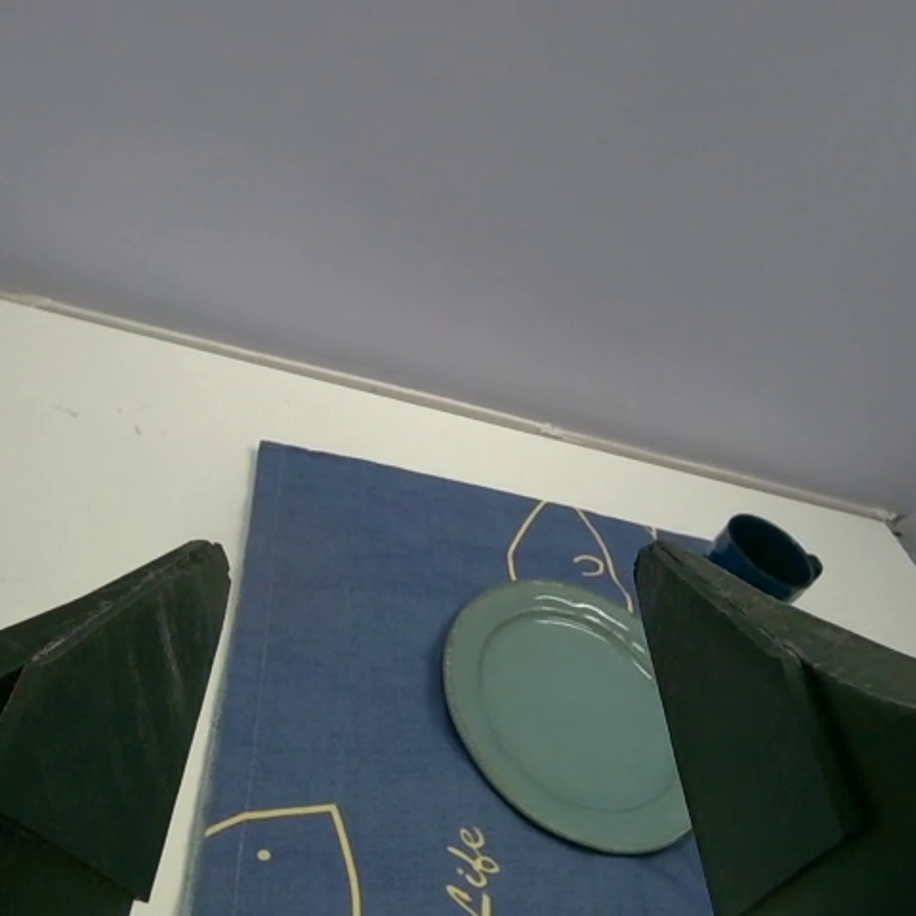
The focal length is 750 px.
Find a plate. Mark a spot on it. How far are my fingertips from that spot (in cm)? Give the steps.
Where the fingertips would meet: pixel (432, 550), depth: about 14.9 cm
Plate: pixel (556, 707), depth: about 54.3 cm
Forward = object depth - fingertip depth = 54.3 - 14.9 = 39.4 cm
Right of the fingertips: about 7.5 cm
Down from the fingertips: about 15.8 cm
Straight-line distance = sqrt(forward^2 + right^2 + down^2) = sqrt(39.4^2 + 7.5^2 + 15.8^2) = 43.1 cm
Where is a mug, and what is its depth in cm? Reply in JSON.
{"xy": [750, 548], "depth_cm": 69.2}
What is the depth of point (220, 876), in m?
0.382
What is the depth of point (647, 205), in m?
0.700
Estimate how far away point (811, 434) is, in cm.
90.6
